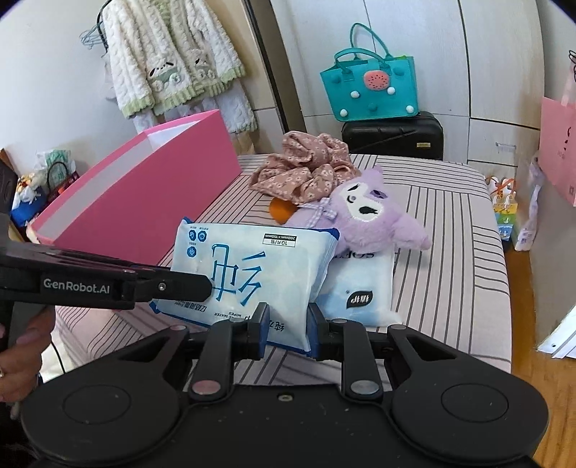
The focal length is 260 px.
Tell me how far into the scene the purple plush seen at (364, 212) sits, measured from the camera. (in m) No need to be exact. roughly 0.19 m
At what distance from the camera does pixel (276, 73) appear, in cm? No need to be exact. roughly 108 cm
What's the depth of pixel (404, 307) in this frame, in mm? roughly 181 mm
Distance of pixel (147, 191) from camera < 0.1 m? no
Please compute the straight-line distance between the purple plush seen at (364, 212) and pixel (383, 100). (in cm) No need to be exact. roughly 74 cm
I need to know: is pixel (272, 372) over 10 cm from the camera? yes
